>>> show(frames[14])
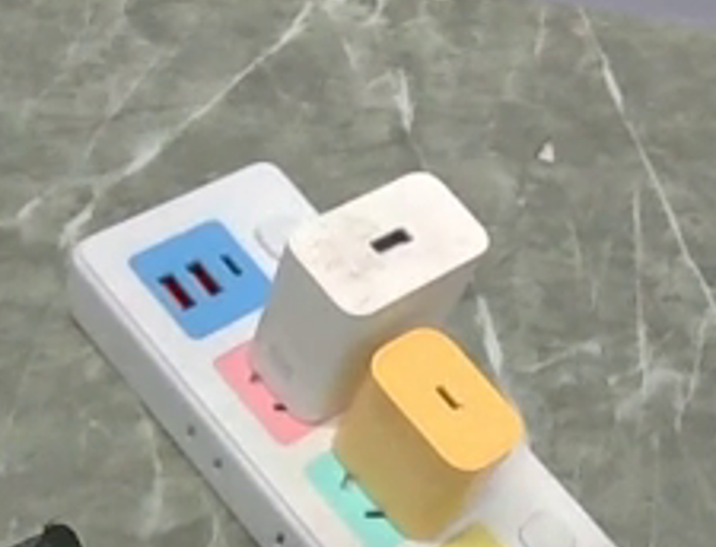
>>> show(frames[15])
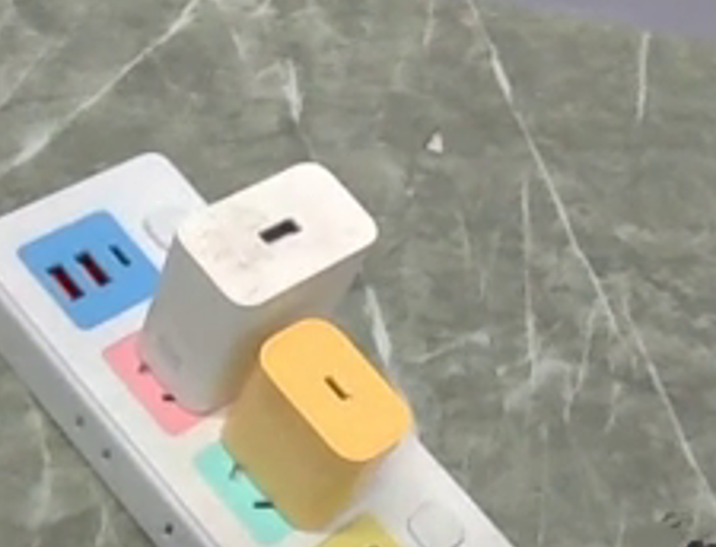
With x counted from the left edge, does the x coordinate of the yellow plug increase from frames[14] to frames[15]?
no
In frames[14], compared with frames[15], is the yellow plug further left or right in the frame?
right
